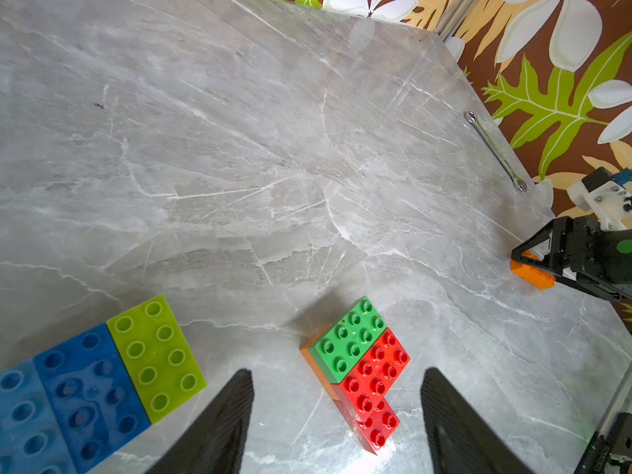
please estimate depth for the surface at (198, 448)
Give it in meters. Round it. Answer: 0.06 meters
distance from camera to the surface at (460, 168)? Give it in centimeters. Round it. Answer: 43 centimeters
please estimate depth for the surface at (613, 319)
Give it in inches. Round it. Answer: 17 inches
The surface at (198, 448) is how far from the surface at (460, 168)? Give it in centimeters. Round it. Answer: 48 centimeters
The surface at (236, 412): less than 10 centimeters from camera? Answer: Yes
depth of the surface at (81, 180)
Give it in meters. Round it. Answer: 0.23 meters
